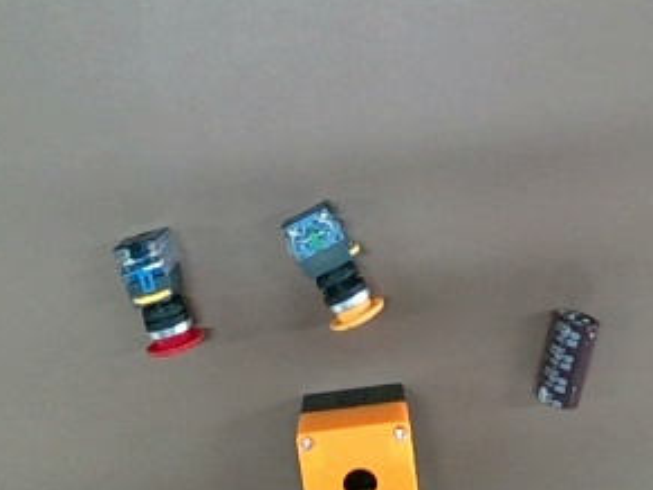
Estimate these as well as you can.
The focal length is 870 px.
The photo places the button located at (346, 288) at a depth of 22.2 inches.
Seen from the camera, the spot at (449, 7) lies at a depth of 21.3 inches.
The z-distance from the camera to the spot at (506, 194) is 22.4 inches.
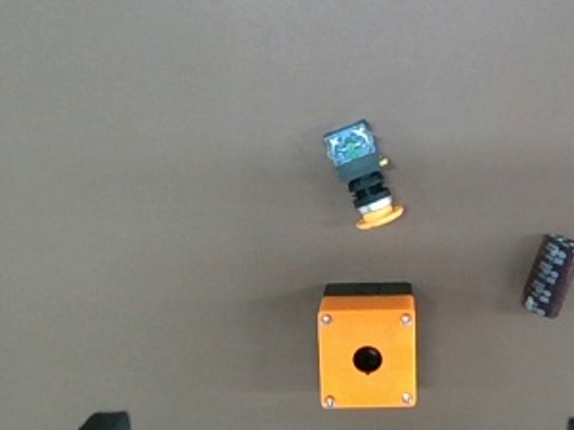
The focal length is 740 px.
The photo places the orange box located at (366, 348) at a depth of 22.3 inches.
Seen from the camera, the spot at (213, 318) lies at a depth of 24.7 inches.
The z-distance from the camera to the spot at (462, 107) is 22.0 inches.
